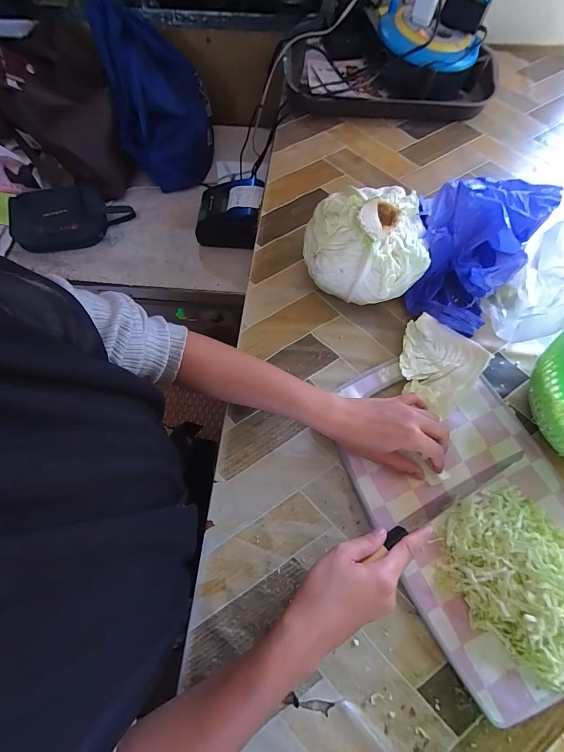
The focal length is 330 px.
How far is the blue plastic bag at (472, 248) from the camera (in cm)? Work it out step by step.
Edges: (492, 179), (465, 336)
Actual size ≈ 21.4 cm
Size in pixels = √((492 − 465)² + (336 − 179)²) = 159 px
Depth = focal length × actual size / size in pixels = 330 × 21.4 / 159 = 44.4 cm
